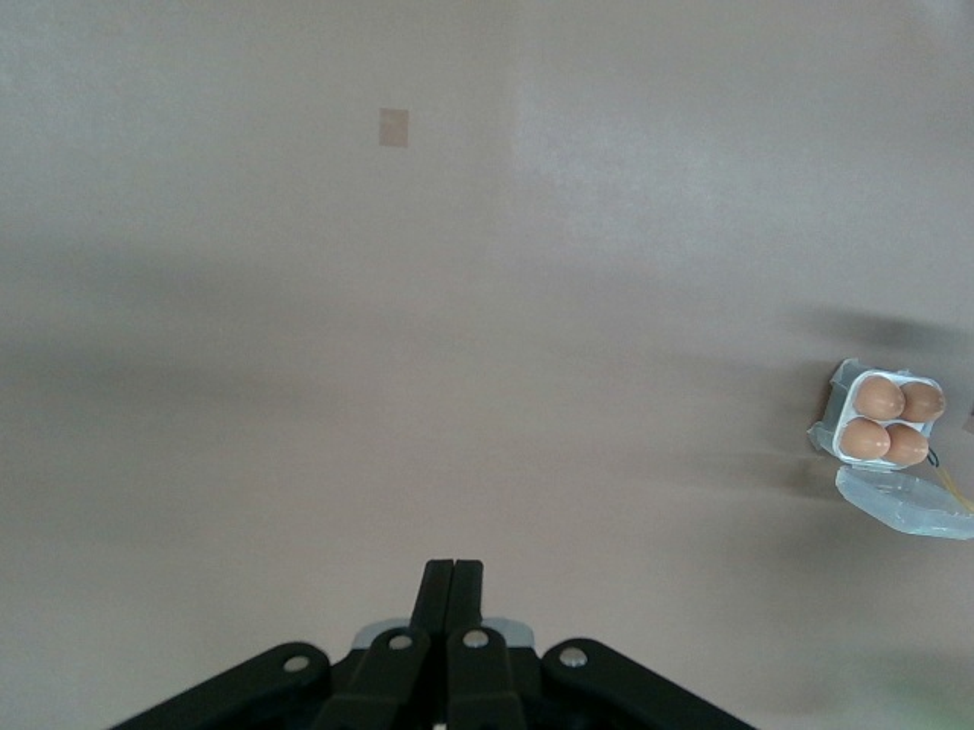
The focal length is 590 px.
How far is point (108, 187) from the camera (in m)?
0.478
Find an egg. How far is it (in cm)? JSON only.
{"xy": [880, 402], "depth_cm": 57.2}
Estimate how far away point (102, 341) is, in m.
0.509
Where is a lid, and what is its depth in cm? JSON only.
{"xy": [915, 505], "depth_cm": 52.2}
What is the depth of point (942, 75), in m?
0.545
